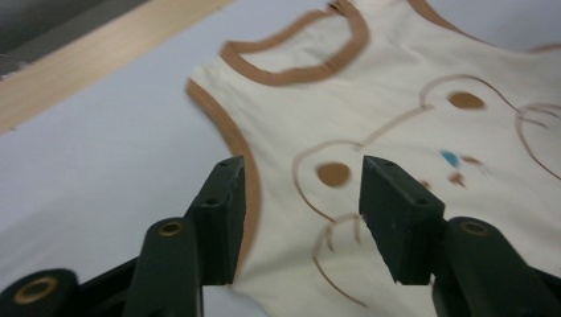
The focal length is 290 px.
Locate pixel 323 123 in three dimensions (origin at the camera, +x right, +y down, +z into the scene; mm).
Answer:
(32, -25, 204)

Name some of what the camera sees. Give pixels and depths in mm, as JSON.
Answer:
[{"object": "bodysuit", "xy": [410, 112], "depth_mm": 200}]

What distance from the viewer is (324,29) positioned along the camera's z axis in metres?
0.245

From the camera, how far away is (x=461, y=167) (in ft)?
0.587

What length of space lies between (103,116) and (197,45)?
100mm

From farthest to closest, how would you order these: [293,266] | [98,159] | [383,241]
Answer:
[98,159] → [293,266] → [383,241]

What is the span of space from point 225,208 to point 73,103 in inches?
9.51

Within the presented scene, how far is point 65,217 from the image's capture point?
195 mm

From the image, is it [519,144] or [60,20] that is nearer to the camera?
[519,144]

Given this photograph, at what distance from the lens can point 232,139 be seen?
206 millimetres

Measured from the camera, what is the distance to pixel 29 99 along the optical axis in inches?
10.79

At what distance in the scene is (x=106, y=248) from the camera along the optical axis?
182 mm

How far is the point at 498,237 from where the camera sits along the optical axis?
6.3 centimetres

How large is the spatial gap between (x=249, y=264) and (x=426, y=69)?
0.189 m

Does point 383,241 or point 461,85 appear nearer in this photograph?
point 383,241

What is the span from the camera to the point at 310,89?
8.62 inches

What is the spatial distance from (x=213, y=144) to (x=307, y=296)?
118mm

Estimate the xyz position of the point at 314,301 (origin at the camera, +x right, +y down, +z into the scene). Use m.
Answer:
(0.019, 0.078, 0.155)
